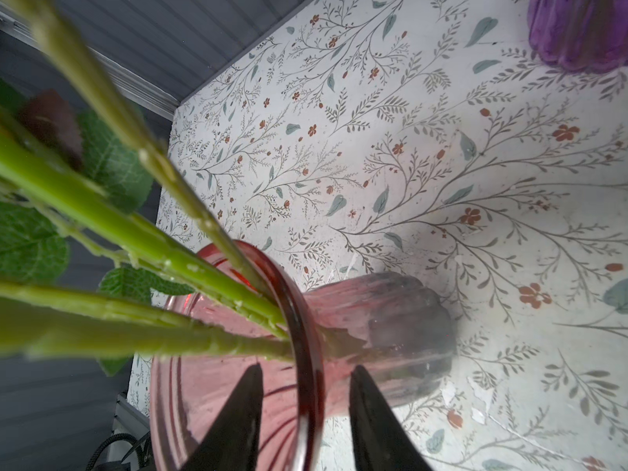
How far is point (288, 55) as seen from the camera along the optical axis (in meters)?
0.461

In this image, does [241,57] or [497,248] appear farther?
[241,57]

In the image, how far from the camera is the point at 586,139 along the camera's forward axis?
0.694 feet

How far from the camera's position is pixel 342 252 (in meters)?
0.326

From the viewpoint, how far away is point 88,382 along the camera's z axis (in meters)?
0.593

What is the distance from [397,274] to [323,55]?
339 mm

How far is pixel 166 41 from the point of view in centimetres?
58.5

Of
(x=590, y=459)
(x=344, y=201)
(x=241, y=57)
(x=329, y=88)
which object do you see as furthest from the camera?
(x=241, y=57)

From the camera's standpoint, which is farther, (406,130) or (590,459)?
(406,130)

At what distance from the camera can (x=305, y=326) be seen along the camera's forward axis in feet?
0.285

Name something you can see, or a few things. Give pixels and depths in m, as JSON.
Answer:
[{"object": "purple-blue vase", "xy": [603, 32], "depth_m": 0.185}]

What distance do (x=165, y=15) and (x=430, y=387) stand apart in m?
0.742

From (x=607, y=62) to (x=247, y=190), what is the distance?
16.83 inches

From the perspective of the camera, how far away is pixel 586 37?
19.2cm

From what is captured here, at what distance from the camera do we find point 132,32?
0.564m

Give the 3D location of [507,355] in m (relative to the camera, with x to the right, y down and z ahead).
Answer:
(0.154, 0.089, 0.218)

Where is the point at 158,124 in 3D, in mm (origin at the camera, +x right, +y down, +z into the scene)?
(-457, -307, 755)

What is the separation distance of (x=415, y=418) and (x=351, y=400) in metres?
0.207
